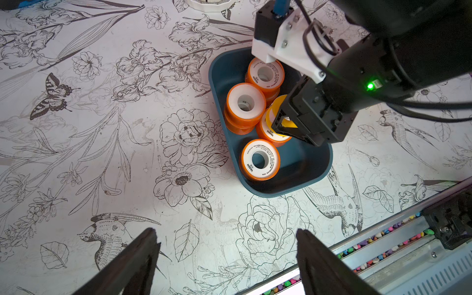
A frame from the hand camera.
- Distance of the spool seen at (256, 172) from the lens (inches)?
- 11 in
- Horizontal alignment with the spool seen at (256, 172) requires moving which way, left or right?
- right
